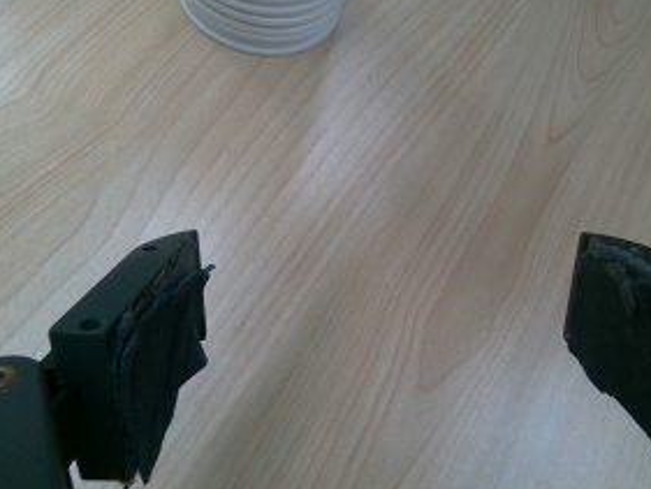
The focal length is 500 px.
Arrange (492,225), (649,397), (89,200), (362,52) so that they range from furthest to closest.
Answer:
(362,52)
(492,225)
(89,200)
(649,397)

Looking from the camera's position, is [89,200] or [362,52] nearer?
[89,200]

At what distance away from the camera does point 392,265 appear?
185mm

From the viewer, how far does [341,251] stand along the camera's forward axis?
0.604 feet

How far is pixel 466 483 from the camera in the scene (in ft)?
0.522

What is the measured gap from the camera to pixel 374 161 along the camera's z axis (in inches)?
7.95

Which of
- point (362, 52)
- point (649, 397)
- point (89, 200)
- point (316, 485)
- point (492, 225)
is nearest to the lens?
point (649, 397)

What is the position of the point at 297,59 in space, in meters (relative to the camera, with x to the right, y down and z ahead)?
(-0.012, -0.079, 0.216)

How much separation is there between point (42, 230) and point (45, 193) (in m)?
0.014

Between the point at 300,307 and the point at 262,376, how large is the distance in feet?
0.087

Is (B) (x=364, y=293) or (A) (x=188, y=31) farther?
(A) (x=188, y=31)

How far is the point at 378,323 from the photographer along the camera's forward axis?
175mm

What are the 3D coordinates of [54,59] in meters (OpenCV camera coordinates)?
(-0.104, -0.071, 0.196)

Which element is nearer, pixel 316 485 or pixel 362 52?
pixel 316 485

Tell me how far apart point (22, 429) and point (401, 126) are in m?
0.183

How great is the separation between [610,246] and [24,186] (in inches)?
6.98

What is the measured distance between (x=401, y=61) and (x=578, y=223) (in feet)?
0.340

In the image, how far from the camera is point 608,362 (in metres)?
0.078

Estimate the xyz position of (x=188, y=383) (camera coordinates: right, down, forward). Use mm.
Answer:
(-43, 44, 157)

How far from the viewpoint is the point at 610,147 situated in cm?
22.7

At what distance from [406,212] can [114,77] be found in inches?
4.89

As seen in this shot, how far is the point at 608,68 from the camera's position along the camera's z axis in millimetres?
247

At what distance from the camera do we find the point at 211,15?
0.661ft
